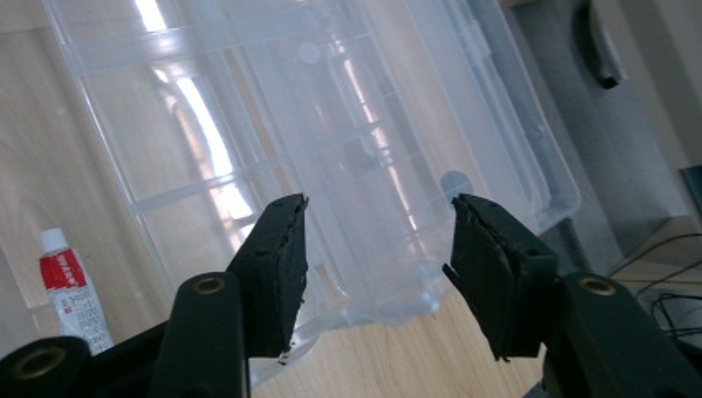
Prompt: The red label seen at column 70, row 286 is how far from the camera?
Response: Estimated at 25.4cm.

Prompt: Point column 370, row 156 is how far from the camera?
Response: Estimated at 38.4cm.

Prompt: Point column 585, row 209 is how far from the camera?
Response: Estimated at 140.0cm.

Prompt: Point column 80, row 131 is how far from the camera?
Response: Estimated at 29.0cm.

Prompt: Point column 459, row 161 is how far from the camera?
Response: Estimated at 40.9cm.

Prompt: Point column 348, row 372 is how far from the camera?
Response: Estimated at 34.5cm.

